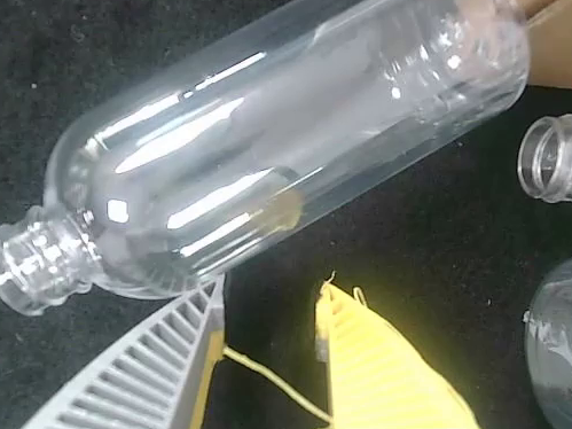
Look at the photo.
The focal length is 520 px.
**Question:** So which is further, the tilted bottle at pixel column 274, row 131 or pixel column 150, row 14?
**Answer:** Pixel column 150, row 14

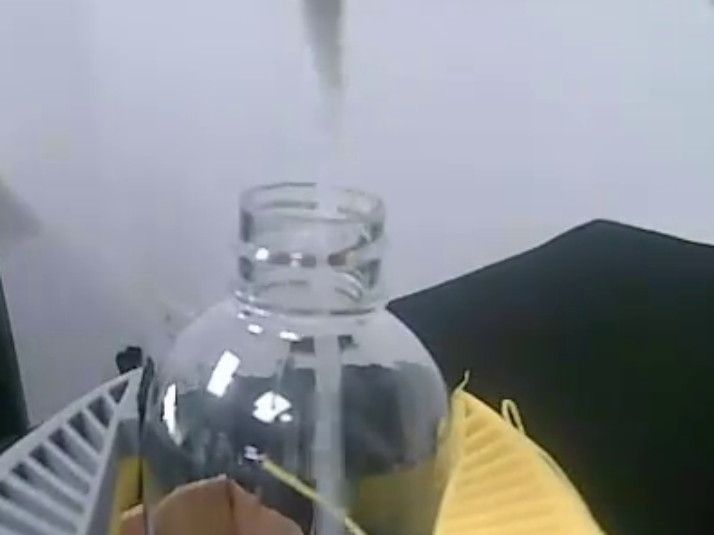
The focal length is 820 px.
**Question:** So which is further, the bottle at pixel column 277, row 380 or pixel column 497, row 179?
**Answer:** Pixel column 497, row 179

